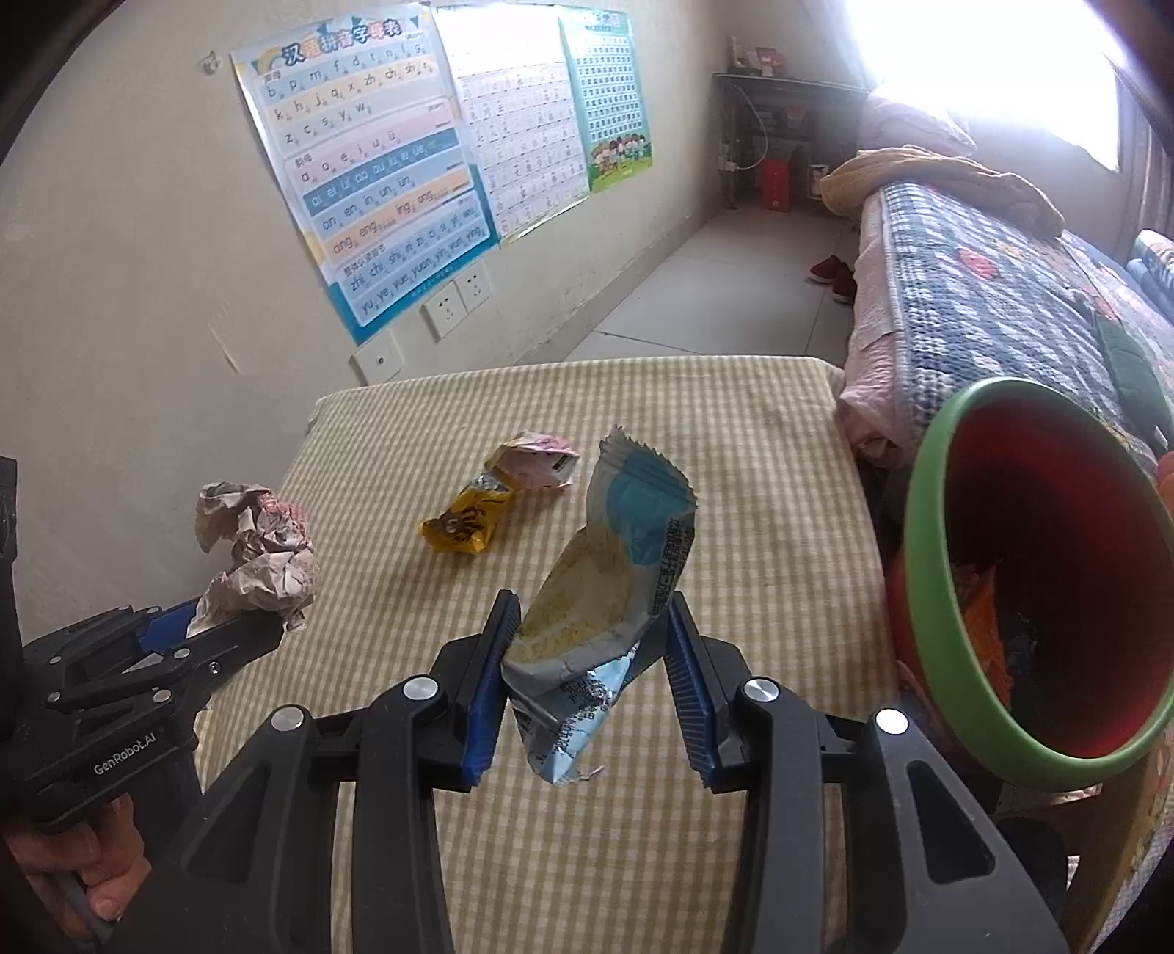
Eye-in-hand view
Measured from the camera, the yellow wrapper at (x=470, y=518) is 30.6 centimetres away.
The real width of the yellow wrapper at (x=470, y=518) is roughly 3.8 centimetres.
